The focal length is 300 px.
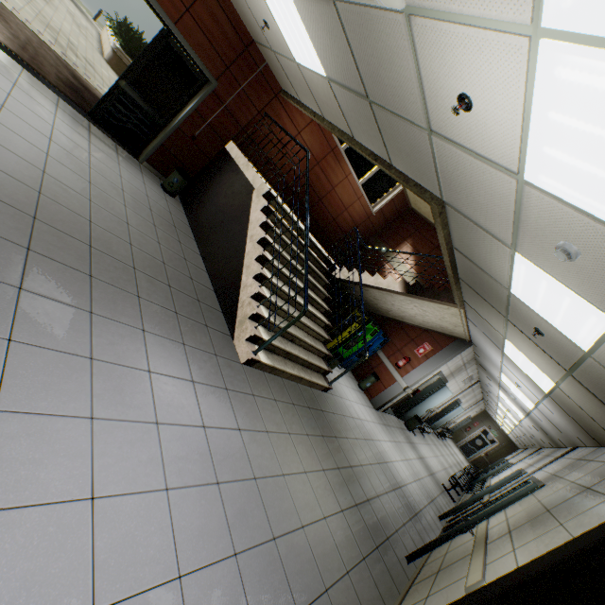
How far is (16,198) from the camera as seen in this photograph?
279cm

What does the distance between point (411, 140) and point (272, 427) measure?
3.64 m

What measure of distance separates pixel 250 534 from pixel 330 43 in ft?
15.6

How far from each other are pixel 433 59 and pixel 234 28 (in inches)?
207

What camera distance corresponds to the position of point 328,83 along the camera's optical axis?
408 centimetres

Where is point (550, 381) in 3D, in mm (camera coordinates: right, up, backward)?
(3977, -1265, -4848)

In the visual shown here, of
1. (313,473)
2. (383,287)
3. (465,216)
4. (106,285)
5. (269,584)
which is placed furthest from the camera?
(383,287)

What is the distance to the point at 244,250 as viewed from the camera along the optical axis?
5266mm

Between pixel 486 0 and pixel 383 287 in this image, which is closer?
pixel 486 0

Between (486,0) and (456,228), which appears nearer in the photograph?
(486,0)

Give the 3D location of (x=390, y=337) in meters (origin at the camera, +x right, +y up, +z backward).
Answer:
(2.76, -1.08, -9.46)

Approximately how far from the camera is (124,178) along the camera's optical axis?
516 centimetres

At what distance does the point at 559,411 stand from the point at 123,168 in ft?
30.0

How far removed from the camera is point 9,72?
171 inches

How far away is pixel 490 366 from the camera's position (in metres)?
8.43

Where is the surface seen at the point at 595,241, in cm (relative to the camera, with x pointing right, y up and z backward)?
(195, 41, -202)

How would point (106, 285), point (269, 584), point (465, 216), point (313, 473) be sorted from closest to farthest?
1. point (269, 584)
2. point (106, 285)
3. point (465, 216)
4. point (313, 473)

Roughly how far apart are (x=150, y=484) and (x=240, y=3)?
6.70 metres

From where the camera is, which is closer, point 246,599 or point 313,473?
point 246,599

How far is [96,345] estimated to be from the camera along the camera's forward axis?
2434 millimetres

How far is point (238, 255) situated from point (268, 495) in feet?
12.0

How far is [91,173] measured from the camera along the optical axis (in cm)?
430

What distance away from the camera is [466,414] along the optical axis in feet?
64.7
